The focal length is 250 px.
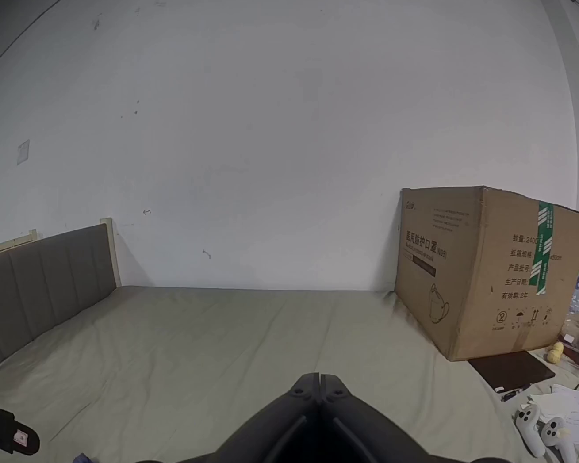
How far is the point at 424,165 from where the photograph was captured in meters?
1.064

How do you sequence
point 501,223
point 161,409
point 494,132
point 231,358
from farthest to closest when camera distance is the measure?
point 494,132
point 231,358
point 501,223
point 161,409

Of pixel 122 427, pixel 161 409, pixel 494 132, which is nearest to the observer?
pixel 122 427

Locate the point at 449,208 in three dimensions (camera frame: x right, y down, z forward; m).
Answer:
(0.480, -0.086, 0.662)

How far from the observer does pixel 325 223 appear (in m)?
1.145

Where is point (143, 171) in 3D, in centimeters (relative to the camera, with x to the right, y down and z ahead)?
(-76.8, -33.7, 118.1)

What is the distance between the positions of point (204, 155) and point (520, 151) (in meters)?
1.678

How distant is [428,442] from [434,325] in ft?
1.505

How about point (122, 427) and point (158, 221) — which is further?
point (158, 221)

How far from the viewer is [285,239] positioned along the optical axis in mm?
1168

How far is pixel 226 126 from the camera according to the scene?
3.678 feet

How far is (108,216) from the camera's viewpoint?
1.225m

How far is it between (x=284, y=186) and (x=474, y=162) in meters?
0.965

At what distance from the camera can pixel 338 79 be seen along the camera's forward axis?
1.048 metres

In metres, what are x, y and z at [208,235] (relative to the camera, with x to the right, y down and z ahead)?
(-0.397, 0.014, 1.196)

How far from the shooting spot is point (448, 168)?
1.050 metres

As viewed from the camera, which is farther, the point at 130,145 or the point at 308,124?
the point at 130,145

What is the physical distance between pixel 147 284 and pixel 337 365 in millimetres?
1154

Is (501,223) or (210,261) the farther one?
(210,261)

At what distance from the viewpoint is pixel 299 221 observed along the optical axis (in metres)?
1.153

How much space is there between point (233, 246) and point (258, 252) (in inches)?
4.80

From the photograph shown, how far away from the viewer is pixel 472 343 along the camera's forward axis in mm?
538

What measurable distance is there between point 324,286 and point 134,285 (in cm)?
107.4
